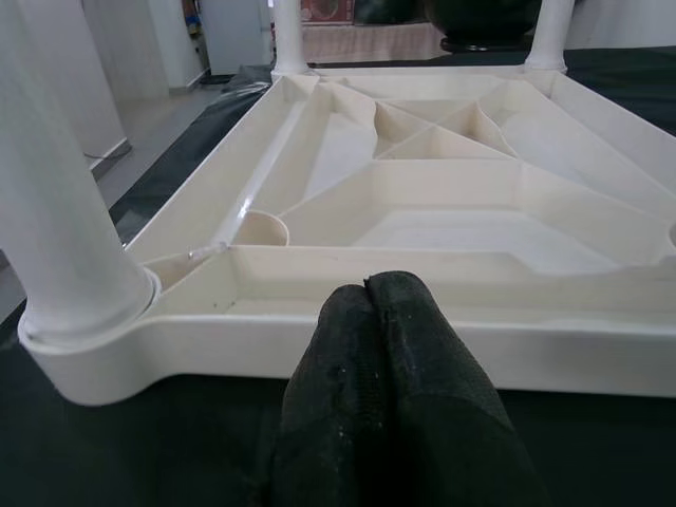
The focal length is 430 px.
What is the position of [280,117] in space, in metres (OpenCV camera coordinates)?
(-0.054, -0.122, 0.382)

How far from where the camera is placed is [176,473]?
5.20 inches

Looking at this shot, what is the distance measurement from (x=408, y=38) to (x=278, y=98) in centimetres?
51.4

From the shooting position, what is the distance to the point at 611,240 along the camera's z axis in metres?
0.213

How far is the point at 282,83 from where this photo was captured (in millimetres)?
426

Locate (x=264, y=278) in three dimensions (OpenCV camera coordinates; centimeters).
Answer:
(-3.3, 1.0, 18.6)

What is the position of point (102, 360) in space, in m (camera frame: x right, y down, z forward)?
(-0.079, 0.035, 0.142)

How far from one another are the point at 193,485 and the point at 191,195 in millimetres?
139

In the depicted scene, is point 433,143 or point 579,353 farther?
point 433,143

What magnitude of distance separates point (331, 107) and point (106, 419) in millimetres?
343

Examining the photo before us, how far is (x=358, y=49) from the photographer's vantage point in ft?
2.534

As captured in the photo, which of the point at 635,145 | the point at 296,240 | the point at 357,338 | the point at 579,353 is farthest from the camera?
the point at 635,145

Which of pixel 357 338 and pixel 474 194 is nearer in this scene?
pixel 357 338

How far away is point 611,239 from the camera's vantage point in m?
0.213

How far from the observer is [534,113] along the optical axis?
1.286ft

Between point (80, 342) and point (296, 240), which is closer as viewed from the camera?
point (80, 342)

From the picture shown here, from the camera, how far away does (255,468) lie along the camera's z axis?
0.441ft

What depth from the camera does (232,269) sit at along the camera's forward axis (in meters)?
0.185

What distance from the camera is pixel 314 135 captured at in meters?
0.351

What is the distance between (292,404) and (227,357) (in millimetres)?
95

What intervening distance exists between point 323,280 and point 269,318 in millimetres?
45

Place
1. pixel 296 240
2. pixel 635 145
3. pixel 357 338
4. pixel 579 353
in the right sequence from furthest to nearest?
pixel 635 145, pixel 296 240, pixel 579 353, pixel 357 338

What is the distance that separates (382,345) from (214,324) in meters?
0.088
